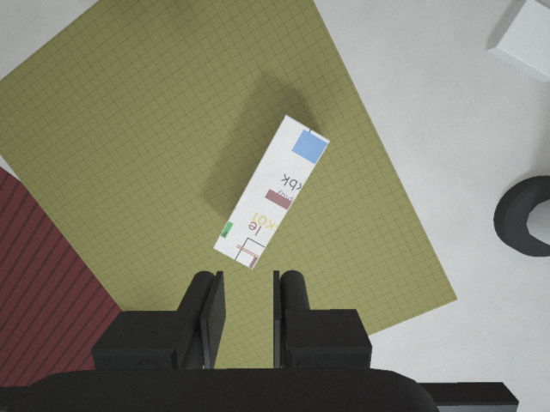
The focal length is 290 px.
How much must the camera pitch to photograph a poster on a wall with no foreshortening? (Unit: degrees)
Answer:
74°
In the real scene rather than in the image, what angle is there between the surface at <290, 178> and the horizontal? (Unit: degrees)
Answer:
0°
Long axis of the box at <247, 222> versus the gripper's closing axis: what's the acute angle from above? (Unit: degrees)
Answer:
60°
